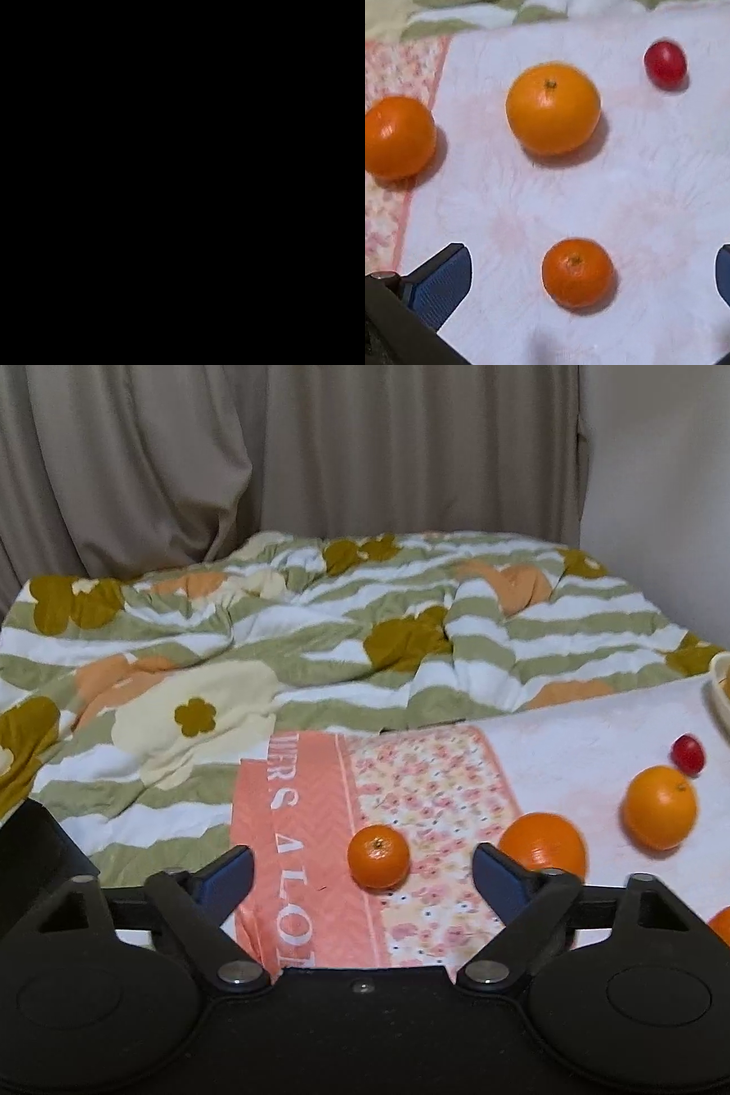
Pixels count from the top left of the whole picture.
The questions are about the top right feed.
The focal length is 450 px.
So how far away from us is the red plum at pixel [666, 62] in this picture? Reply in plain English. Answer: From where the picture was taken, the red plum at pixel [666, 62] is about 306 millimeters away.
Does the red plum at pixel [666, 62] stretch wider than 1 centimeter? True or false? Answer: true
